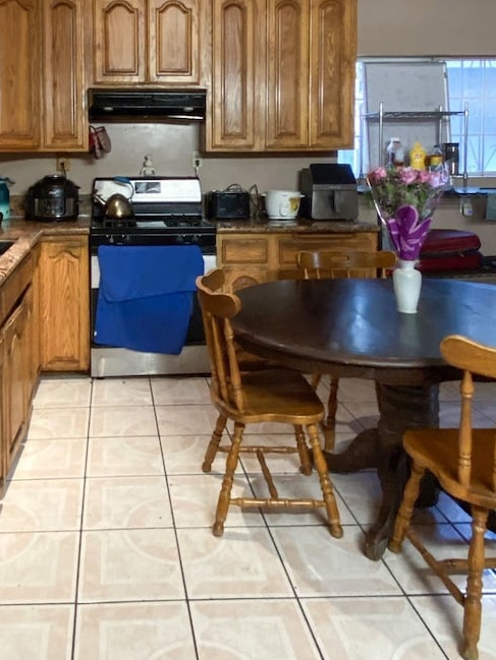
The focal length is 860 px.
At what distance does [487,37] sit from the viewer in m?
5.31

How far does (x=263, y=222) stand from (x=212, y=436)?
1.84 meters

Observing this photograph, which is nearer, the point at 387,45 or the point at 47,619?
the point at 47,619

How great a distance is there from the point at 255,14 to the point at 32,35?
1.23m

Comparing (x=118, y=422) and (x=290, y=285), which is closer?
(x=290, y=285)

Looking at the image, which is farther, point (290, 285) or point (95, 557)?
point (290, 285)

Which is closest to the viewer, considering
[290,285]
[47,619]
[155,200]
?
[47,619]

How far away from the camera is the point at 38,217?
4.85m

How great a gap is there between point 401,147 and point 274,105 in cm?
90

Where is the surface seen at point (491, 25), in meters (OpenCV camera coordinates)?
(1.52, -1.90, 5.30)

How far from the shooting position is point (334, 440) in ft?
12.0

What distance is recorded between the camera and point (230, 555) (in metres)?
2.68

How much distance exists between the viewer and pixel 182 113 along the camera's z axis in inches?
193

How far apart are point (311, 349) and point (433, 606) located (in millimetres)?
788

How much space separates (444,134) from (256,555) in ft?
11.7

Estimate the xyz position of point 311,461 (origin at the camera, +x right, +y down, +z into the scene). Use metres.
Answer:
(0.25, 0.52, 3.39)

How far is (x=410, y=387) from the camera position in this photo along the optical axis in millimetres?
2788

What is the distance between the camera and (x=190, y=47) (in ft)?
15.7

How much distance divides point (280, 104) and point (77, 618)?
3.38 meters

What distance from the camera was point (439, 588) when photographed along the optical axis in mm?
2484

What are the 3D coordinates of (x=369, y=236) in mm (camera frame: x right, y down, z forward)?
(685, -530, 4842)

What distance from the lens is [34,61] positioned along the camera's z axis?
15.4ft

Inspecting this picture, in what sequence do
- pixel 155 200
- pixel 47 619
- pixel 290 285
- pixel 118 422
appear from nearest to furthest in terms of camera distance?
pixel 47 619 < pixel 290 285 < pixel 118 422 < pixel 155 200
